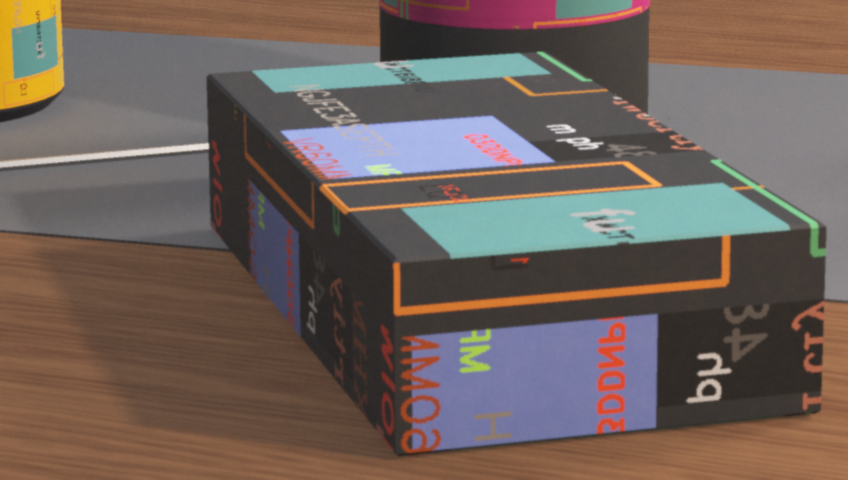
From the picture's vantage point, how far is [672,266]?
0.564 m

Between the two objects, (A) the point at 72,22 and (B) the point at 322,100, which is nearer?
(B) the point at 322,100

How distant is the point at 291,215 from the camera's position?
0.632 metres

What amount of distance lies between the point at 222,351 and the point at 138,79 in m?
0.285

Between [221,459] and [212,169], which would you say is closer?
[221,459]

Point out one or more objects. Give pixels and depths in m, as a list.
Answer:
- box (513, 252): 0.554 m

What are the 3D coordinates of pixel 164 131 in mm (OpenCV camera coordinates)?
(-75, -32, 830)

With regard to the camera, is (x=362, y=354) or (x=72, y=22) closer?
(x=362, y=354)

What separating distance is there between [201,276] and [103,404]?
0.316ft

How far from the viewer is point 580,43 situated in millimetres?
772

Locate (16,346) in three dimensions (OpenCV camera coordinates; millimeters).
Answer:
(-90, 24, 633)

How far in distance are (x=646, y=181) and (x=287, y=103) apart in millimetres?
111

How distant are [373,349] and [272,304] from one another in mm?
97

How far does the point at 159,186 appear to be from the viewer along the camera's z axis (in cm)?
76.7

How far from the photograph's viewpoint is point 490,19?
0.767 m

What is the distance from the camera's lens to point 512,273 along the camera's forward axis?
1.821ft

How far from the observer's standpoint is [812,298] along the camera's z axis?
22.61 inches

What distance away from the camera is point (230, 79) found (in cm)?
70.6
